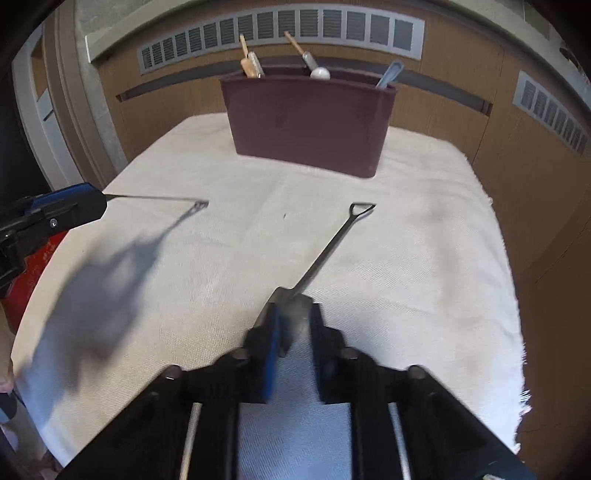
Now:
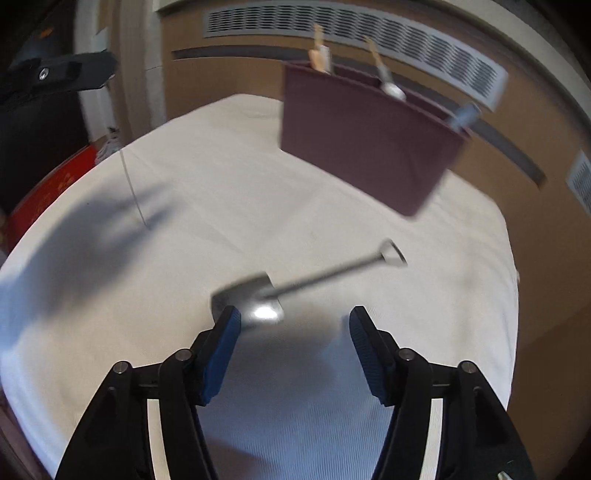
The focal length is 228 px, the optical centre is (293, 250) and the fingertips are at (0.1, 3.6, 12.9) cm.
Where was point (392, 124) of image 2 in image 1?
[326, 102]
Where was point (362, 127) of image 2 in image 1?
[302, 113]
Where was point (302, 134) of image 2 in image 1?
[252, 136]
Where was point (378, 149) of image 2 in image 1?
[322, 127]
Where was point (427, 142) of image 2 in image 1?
[360, 108]
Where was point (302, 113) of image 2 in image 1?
[247, 118]
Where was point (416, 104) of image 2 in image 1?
[344, 78]
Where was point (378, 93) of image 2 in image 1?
[307, 79]
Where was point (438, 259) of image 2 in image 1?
[405, 204]
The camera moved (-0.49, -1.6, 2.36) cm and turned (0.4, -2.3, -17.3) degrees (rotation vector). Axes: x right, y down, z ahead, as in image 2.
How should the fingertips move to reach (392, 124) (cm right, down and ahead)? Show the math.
Same point in image 1: (326, 102)
Lens distortion: too large to triangulate
Depth ≈ 15.2 cm
Right of the camera ≈ 8.0 cm
Down from the camera ≈ -10.3 cm
Offset = (right, down, depth) − fingertips = (8.0, -10.3, 15.2) − (0.1, 3.6, 12.9) = (7.9, -13.9, 2.3) cm
Between the fingers? no
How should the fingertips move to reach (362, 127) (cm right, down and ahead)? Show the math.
Same point in image 1: (302, 113)
Lens distortion: too large to triangulate
Depth ≈ 17.1 cm
Right of the camera ≈ 6.0 cm
Down from the camera ≈ -10.7 cm
Offset = (right, down, depth) − fingertips = (6.0, -10.7, 17.1) − (0.1, 3.6, 12.9) = (5.9, -14.3, 4.2) cm
Between the fingers? no
